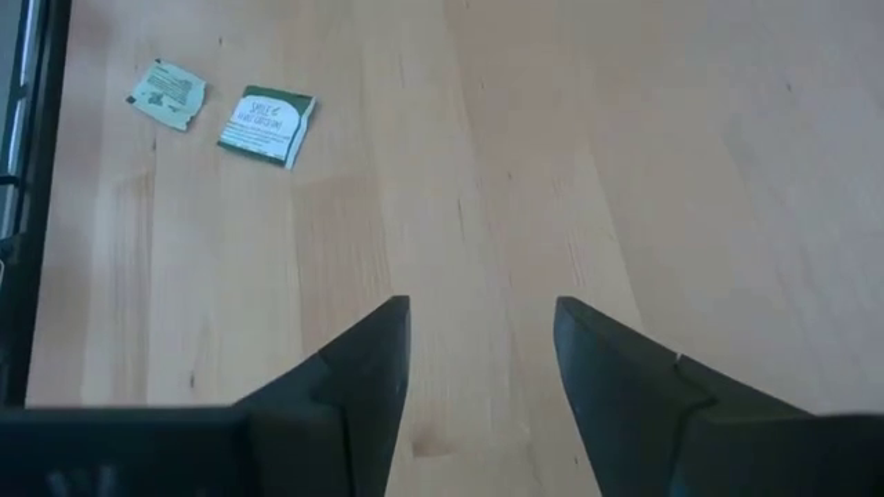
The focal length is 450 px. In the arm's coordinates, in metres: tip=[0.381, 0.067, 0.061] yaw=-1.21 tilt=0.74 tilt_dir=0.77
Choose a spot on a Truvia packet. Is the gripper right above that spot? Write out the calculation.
Truvia packet: pixel (265, 130)
Going straight down, the gripper lands at: (529, 347)
Gap right in the picture: about -0.132 m
Gap up in the picture: about 0.115 m
Picture right, in the arm's axes = (cos(yaw), sin(yaw)) = (cos(-1.21), sin(-1.21)) = (0.353, -0.936)
Picture up, in the arm's axes = (-sin(yaw), cos(yaw)) = (0.936, 0.353)
Move = gap right * picture right + gap up * picture up = -0.132 * (0.353, -0.936) + 0.115 * (0.936, 0.353) = (0.061, 0.164) m
Target = tip + move = (0.381, 0.067) + (0.061, 0.164) = (0.442, 0.231) m
Length of the move = sqrt(0.061^2 + 0.164^2) = 0.175 m
Lined up (within 0.02 m)? 0.175 >= 0.02, so no
